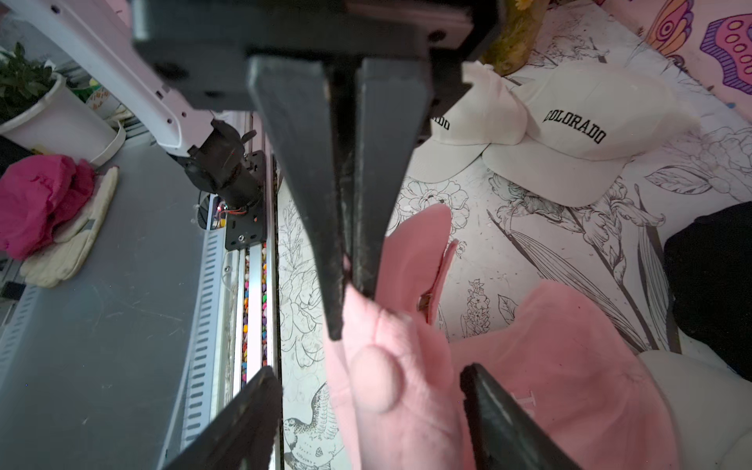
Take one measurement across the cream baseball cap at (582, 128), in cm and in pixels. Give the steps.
Physical size ≈ 16.8 cm
Endpoints: (546, 78), (617, 176)
Size in pixels = √((617 - 546)² + (176 - 78)²) = 121 px
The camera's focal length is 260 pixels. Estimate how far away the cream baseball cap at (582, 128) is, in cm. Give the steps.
Depth = focal length × physical size / size in pixels = 260 × 16.8 / 121 = 36.1 cm
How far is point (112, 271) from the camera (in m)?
0.48
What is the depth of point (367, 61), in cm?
6.7
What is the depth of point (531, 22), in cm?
44.4
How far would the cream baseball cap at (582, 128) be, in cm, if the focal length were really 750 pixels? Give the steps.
Depth = focal length × physical size / size in pixels = 750 × 16.8 / 121 = 104.1 cm
